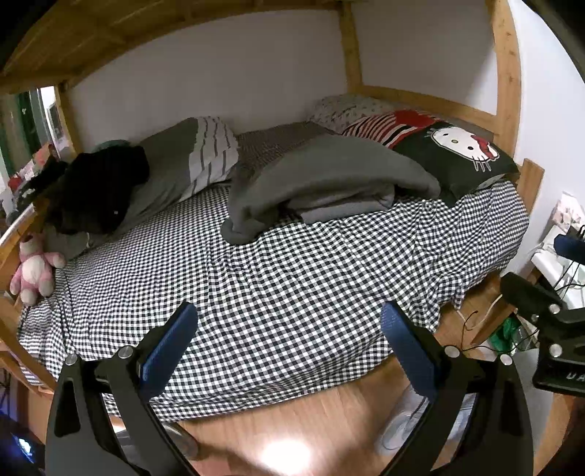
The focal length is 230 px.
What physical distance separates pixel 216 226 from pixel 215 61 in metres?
1.077

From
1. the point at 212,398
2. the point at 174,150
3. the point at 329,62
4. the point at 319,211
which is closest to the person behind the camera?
the point at 212,398

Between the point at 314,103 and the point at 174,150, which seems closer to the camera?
the point at 174,150

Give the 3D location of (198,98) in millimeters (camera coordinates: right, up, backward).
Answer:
(-529, 838, -1030)

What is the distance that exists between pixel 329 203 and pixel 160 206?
1.785 ft

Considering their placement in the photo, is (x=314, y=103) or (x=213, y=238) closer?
(x=213, y=238)

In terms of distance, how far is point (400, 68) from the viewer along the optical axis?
0.831 meters

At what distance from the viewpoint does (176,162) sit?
67.0 cm

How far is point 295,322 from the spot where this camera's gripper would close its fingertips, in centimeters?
29.0

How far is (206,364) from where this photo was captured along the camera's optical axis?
1.177ft

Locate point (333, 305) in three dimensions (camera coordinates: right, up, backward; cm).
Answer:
(8.5, -12.0, -41.0)

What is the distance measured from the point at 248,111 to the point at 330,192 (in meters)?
1.040

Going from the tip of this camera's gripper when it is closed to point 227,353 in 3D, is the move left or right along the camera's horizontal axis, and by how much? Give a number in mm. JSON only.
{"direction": "left", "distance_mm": 114}

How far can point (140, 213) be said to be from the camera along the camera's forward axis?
0.618 metres

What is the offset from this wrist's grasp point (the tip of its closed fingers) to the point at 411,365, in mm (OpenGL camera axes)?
(55, -20, 53)

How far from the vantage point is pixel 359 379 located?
657 millimetres

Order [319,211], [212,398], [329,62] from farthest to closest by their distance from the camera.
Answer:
1. [329,62]
2. [319,211]
3. [212,398]

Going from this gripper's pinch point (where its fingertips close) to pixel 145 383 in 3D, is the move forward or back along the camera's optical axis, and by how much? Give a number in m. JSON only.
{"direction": "back", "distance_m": 0.071}

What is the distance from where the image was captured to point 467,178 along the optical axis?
1.567ft

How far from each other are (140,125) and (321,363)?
1.470 m

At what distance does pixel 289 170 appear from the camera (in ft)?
1.605

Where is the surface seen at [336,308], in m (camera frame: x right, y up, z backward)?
(0.091, -0.127, -0.409)

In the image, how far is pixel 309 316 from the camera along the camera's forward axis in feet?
1.313

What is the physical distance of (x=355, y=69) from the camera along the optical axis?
111.9cm

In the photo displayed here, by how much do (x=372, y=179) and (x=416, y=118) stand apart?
0.613 m

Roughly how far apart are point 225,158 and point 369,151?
1.524ft
